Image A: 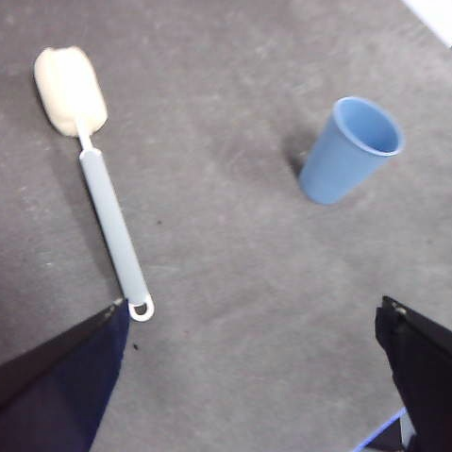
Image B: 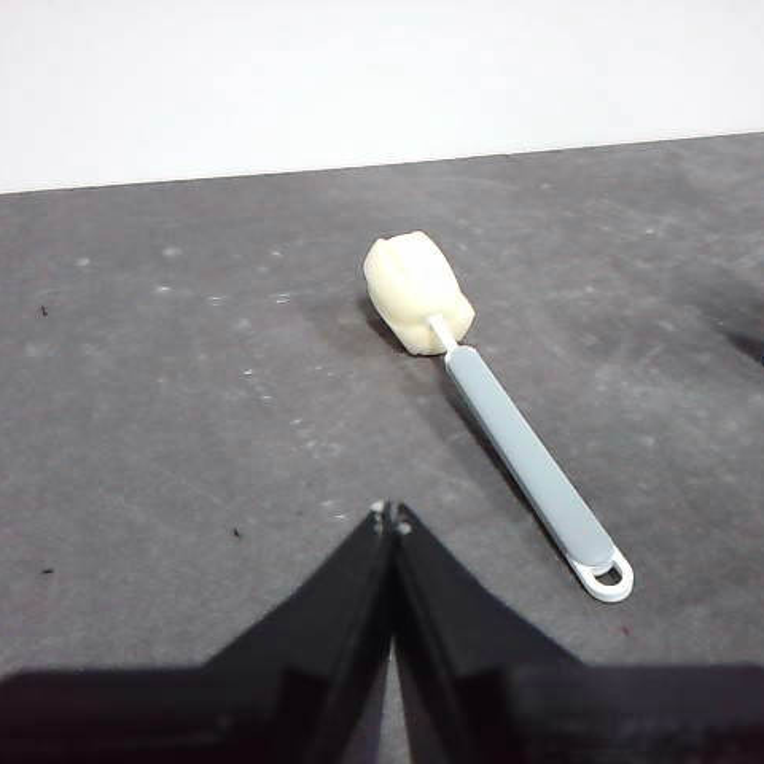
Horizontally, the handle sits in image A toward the left.
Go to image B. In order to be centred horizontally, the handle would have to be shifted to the left.
